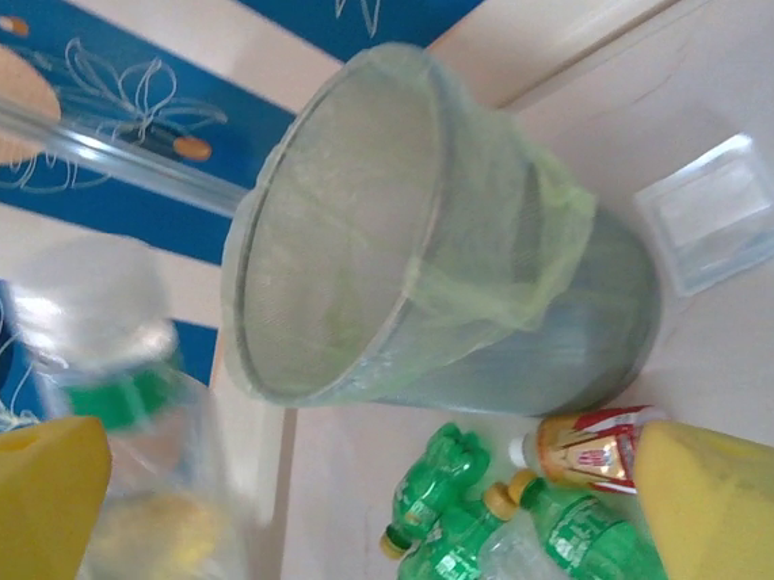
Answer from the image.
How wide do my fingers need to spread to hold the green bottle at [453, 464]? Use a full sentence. A grasp on the green bottle at [453, 464] requires a jaw opening of about 49 millimetres.
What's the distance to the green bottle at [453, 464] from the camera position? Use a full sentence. The green bottle at [453, 464] appears at a camera distance of 519 millimetres.
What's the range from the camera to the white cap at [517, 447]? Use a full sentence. The white cap at [517, 447] lies at roughly 472 millimetres from the camera.
